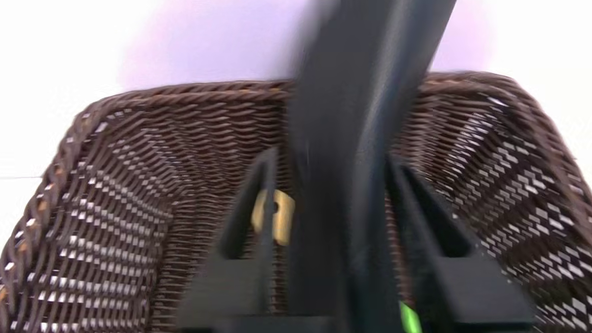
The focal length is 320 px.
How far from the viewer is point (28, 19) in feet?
0.629

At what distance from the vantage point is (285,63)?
0.691ft

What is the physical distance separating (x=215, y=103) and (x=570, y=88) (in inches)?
9.56

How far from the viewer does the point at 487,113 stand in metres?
0.208

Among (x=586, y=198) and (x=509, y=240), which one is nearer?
(x=586, y=198)

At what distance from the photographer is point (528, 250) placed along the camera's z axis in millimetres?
179

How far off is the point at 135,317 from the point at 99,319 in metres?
0.029

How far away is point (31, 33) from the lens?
0.199m

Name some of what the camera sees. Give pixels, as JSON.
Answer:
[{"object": "basket floor", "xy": [211, 268]}, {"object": "long black case", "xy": [355, 88]}]

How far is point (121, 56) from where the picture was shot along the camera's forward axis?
210 mm

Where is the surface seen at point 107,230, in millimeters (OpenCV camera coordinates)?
(-126, 43, 218)

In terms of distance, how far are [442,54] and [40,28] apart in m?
0.246

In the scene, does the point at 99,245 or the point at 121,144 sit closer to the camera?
the point at 99,245

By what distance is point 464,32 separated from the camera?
187 millimetres

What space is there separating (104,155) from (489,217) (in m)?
0.263

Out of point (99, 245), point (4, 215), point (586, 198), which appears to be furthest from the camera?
point (4, 215)

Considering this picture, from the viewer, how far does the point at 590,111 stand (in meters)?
0.233

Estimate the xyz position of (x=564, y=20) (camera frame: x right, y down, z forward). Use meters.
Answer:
(0.151, -0.082, 0.178)
